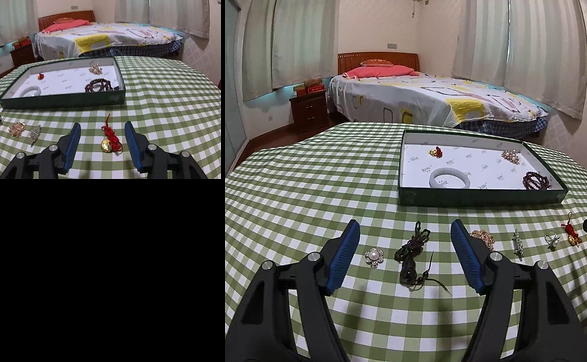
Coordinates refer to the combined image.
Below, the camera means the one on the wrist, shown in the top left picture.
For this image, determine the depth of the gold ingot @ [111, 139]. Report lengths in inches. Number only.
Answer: 6.3
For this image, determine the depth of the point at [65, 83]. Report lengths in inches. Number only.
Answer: 12.2
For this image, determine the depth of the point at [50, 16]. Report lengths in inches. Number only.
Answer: 74.6
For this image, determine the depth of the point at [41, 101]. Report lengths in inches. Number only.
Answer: 8.3
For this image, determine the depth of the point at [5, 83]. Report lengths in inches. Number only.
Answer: 13.6
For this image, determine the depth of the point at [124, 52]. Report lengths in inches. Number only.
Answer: 30.4
